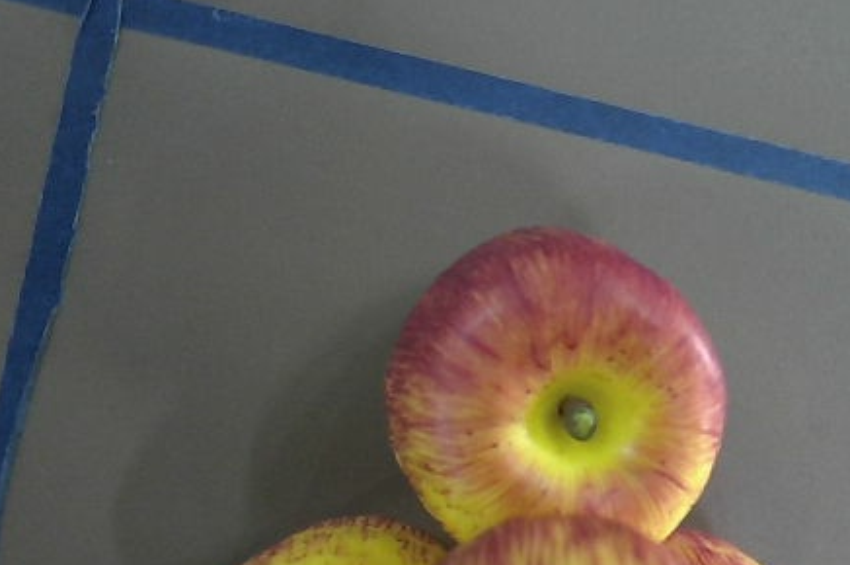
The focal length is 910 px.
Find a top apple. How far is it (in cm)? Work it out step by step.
Position in the image: (556, 386)
Endpoints: (386, 385), (724, 382)
Size in the image = sqrt((724 - 386)**2 + (385 - 382)**2) = 338 px
True size ~ 6.6 cm
Distance = focal length * true size / size in the image = 910 * 6.6 / 338 = 17.8 cm
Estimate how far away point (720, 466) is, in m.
0.233
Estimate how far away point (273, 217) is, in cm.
21.9
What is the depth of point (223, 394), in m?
0.219
